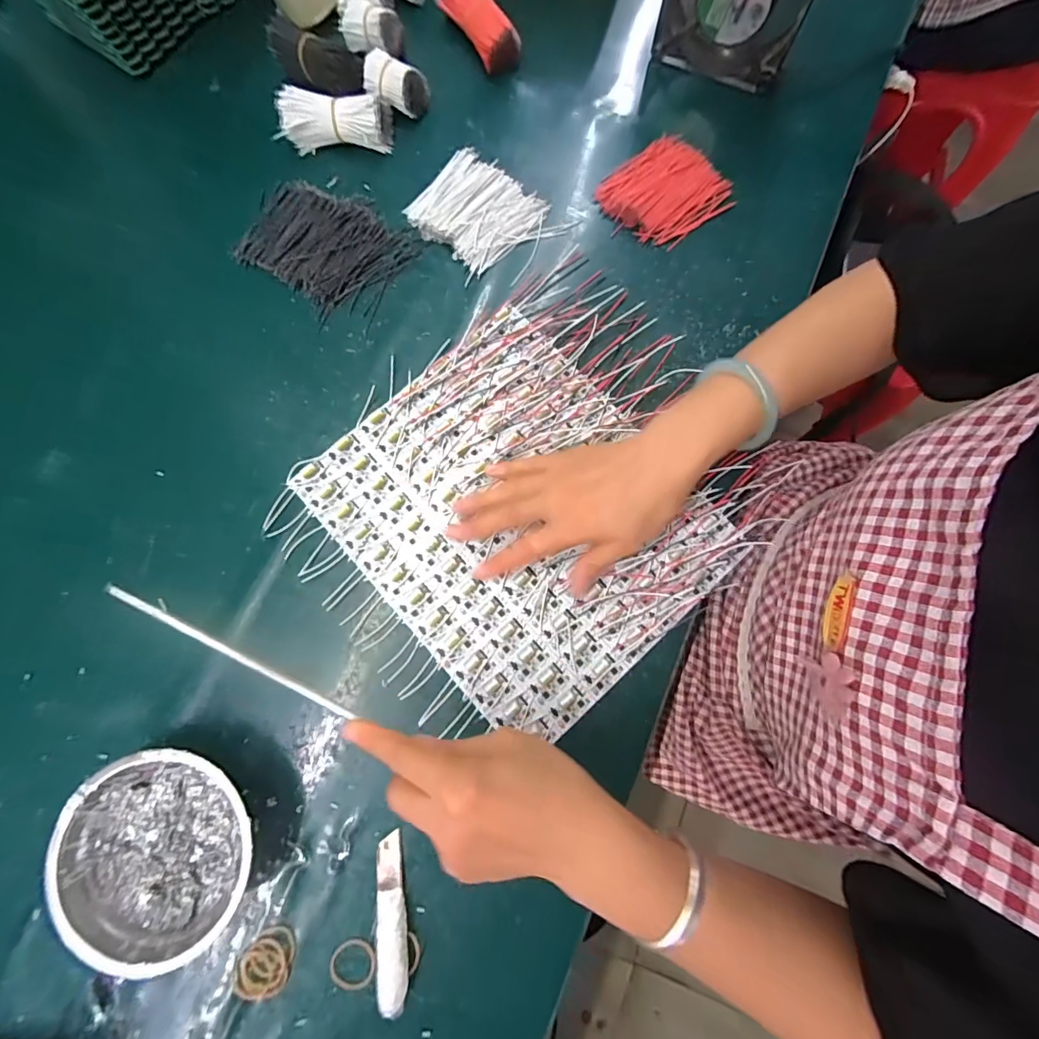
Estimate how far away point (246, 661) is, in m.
0.274
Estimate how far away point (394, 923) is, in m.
0.317
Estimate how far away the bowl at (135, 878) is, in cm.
31.6
